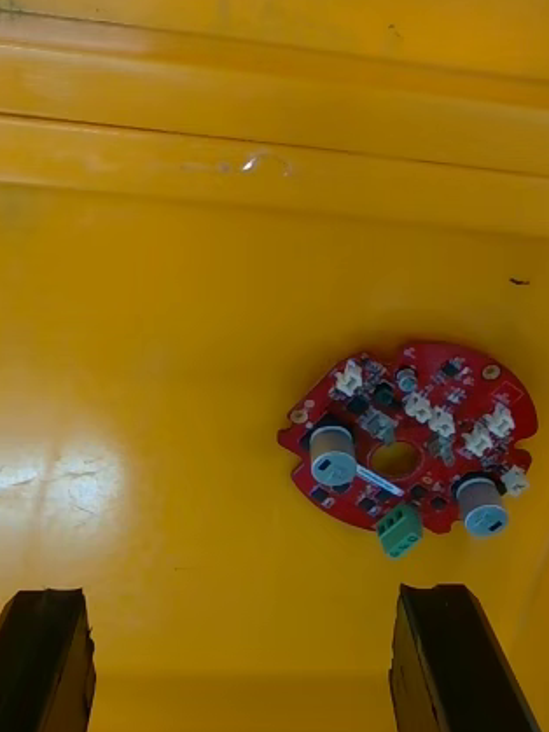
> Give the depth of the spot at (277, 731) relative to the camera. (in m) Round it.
Somewhere near 0.35 m.
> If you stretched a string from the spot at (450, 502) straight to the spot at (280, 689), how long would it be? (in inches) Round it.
About 5 in, straight-line.
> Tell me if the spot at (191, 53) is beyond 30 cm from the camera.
No
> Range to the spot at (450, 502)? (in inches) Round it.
Estimated at 11 in.
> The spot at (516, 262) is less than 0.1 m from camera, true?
No
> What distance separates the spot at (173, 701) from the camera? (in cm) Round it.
It's about 33 cm away.
